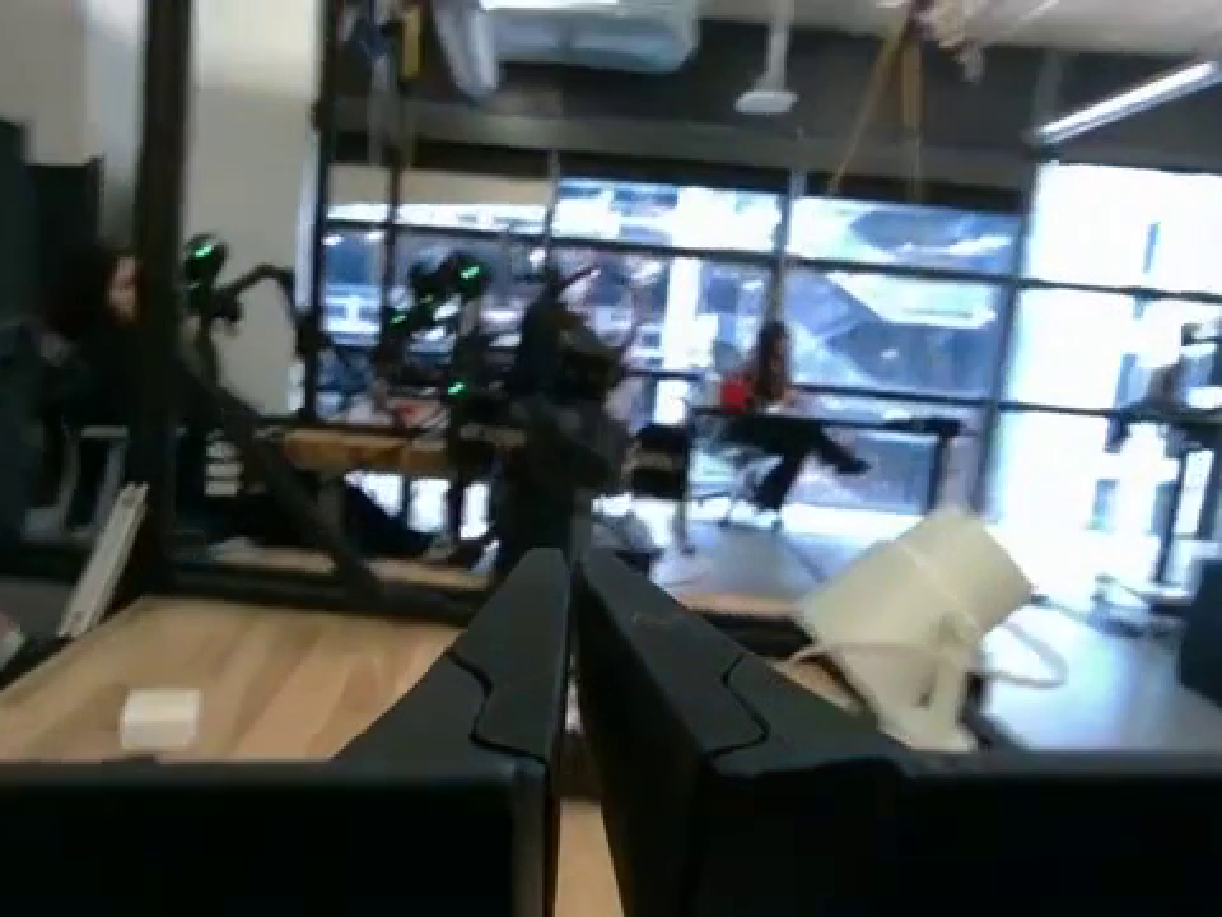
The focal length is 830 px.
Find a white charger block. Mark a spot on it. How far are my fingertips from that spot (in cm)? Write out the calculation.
Where the fingertips would meet: at (584, 590), depth ≈ 10.9 cm
White charger block: at (161, 709), depth ≈ 53.4 cm
Ahead = object depth - fingertip depth = 53.4 - 10.9 = 42.5 cm
Right of the fingertips ≈ -23.4 cm
Down from the fingertips ≈ 15.0 cm
Total distance = √(ahead² + right² + down²) = √(42.5² + (-23.4)² + 15.0²) = 50.8 cm
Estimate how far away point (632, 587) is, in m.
0.09
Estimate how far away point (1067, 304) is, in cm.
387.5
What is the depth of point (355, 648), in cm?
72.1
